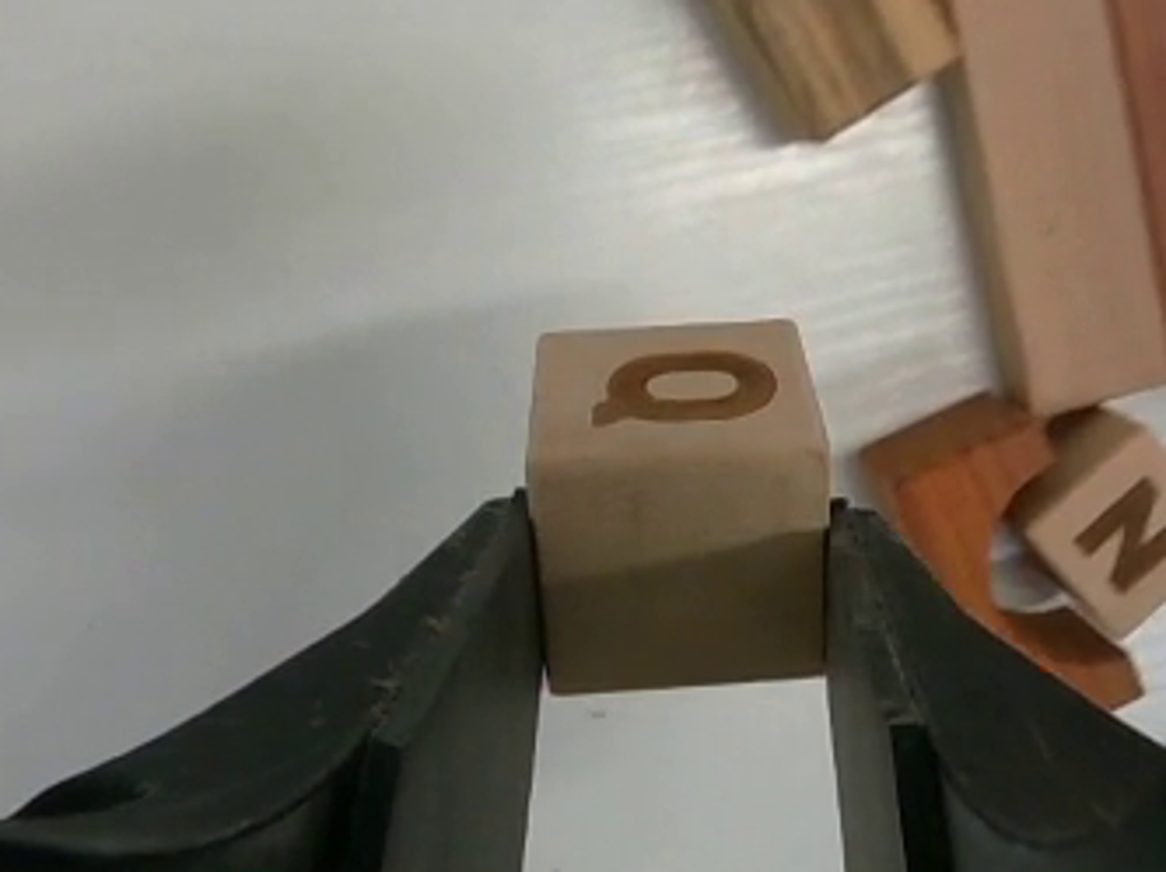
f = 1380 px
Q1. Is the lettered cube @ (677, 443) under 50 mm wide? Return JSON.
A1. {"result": true}

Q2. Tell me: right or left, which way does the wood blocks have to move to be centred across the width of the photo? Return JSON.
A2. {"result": "left"}

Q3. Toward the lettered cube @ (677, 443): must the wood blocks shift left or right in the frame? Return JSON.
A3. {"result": "left"}

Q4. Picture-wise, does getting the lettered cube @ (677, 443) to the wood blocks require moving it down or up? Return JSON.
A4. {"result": "up"}

